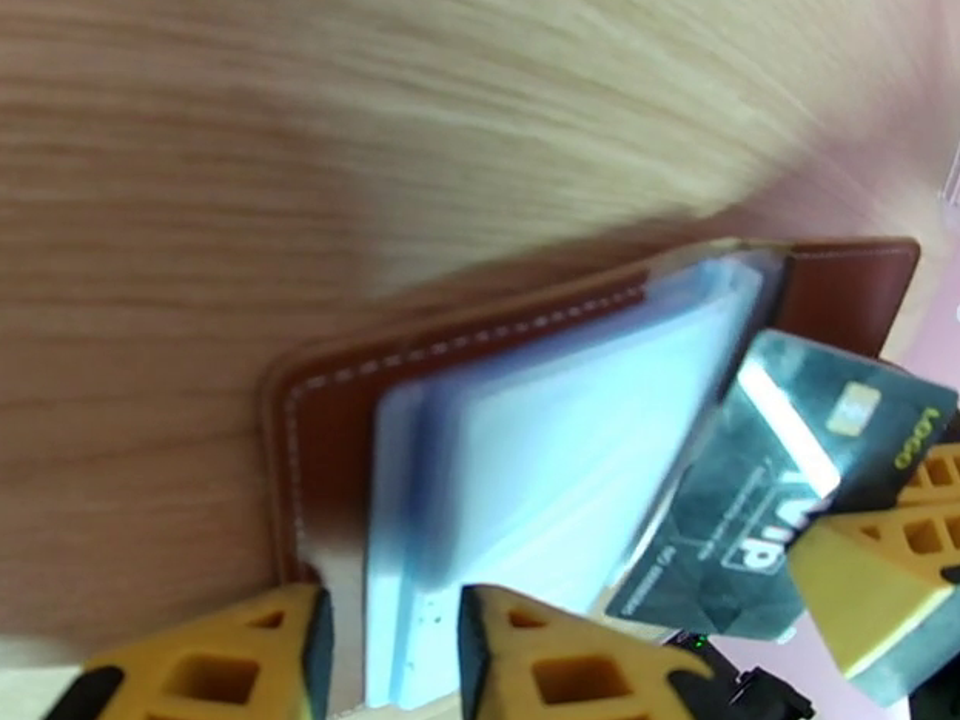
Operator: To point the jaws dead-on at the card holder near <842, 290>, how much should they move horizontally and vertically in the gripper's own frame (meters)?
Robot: Just 0.104 m right and 0.028 m up.
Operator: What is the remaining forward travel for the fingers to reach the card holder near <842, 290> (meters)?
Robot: Roughly 0.050 m.
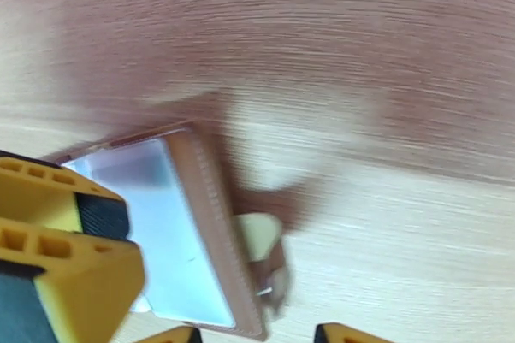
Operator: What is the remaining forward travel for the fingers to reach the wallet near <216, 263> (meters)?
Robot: Roughly 0.055 m.
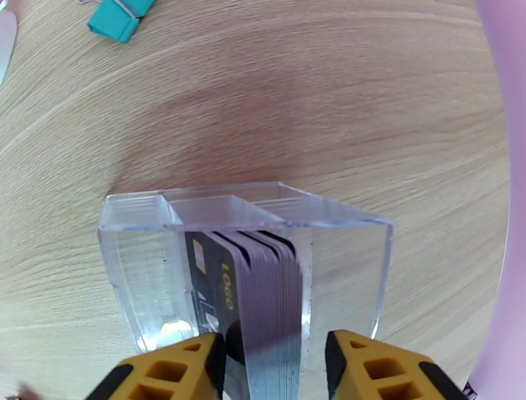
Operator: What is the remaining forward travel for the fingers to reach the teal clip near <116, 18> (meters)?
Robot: Roughly 0.065 m.
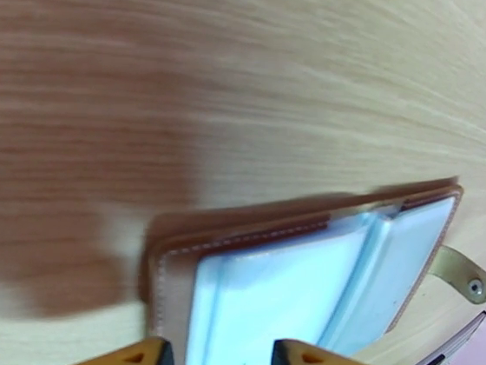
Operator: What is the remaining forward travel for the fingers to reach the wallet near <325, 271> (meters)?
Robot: Roughly 0.031 m.
